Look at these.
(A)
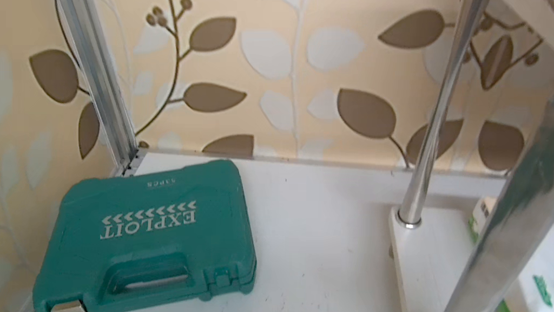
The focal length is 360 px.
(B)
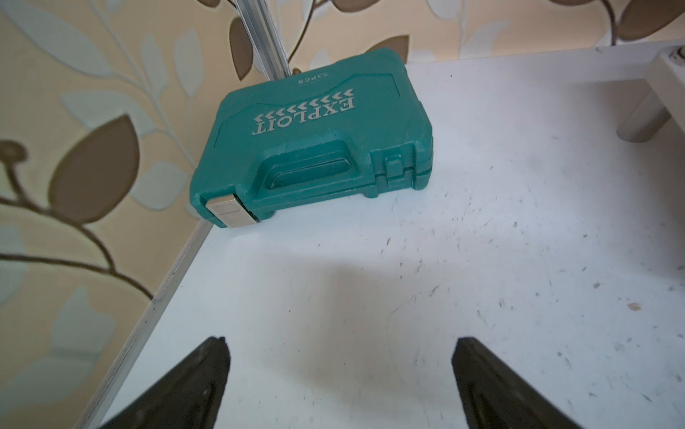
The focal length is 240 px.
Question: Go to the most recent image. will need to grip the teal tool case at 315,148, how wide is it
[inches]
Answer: 9.2 in or so.

